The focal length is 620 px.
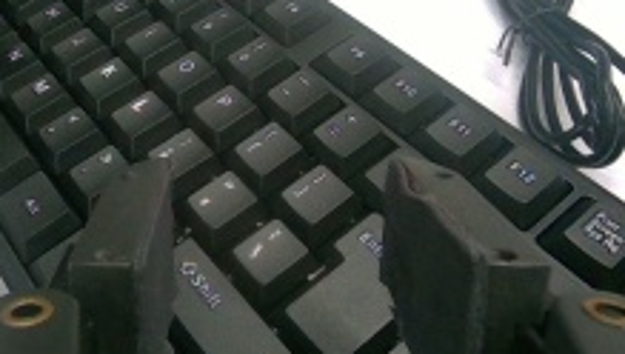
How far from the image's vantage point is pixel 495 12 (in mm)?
230

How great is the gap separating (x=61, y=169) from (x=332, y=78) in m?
0.081

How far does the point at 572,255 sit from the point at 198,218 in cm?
8.6

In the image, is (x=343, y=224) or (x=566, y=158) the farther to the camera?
(x=566, y=158)

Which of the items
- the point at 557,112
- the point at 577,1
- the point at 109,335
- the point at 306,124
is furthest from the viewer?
the point at 577,1

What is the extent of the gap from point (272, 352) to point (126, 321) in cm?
6.5

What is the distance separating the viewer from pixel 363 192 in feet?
0.519

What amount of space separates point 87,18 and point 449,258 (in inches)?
6.42

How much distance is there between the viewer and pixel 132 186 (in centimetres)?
9.0

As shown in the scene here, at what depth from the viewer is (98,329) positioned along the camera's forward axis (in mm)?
72

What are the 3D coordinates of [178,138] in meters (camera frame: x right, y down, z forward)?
(-0.036, -0.010, 0.164)

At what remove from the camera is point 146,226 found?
0.080 metres

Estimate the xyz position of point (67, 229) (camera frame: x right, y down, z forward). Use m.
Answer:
(-0.063, 0.014, 0.152)

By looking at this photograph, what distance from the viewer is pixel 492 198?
0.520ft

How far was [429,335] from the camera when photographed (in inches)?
3.47

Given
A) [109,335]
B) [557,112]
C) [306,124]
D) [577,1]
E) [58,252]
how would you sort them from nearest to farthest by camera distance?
[109,335]
[58,252]
[306,124]
[557,112]
[577,1]

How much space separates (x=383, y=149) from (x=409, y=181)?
71 millimetres

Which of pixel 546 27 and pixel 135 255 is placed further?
pixel 546 27

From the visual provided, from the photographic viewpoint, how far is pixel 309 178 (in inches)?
6.17

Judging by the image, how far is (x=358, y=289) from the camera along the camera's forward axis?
5.53 inches

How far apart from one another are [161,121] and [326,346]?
0.250 feet

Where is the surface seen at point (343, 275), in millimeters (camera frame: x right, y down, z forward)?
(7, 22, 142)

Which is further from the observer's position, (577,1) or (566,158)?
(577,1)
